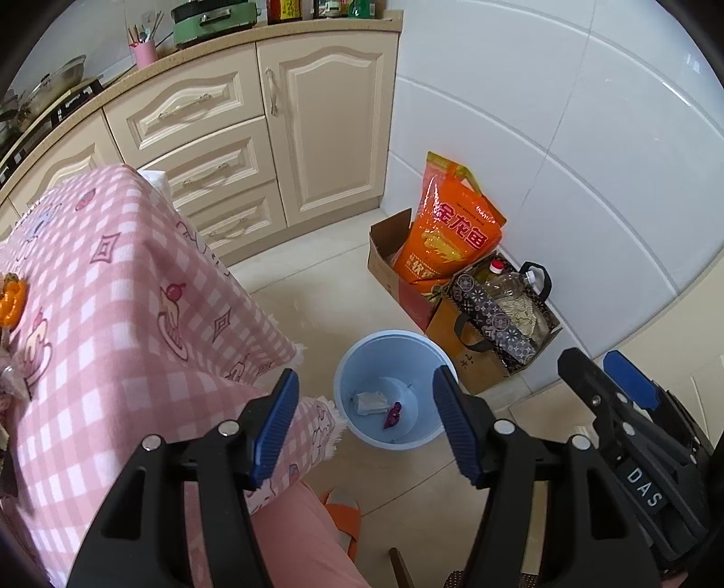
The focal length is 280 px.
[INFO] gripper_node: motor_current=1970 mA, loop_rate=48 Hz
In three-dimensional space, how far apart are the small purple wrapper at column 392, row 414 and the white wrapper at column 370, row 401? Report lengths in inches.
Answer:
2.8 inches
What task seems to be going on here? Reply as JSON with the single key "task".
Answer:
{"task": "putting trash into a bin"}
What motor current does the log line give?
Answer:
1970 mA
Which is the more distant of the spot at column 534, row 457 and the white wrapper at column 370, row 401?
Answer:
the white wrapper at column 370, row 401
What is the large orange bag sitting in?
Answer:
The orange bag is sitting in a cardboard box next to the tiled wall.
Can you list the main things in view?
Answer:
In view are a table with a pink checked cloth, cream cabinets, a light blue bin, an orange bag, cardboard boxes, a patterned bag, an orange shoe and black gripper fingers with blue pads.
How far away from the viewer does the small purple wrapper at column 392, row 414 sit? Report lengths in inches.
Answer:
27.5 inches
